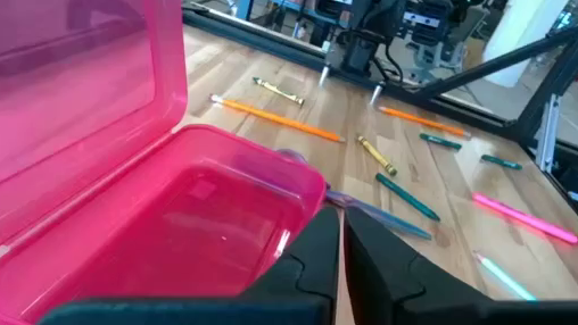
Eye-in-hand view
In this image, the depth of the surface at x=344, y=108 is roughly 61.4 cm.
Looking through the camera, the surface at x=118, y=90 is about 29.1 cm away.
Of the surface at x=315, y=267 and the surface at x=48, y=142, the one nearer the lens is the surface at x=315, y=267.
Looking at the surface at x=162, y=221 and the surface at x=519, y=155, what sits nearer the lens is the surface at x=162, y=221.
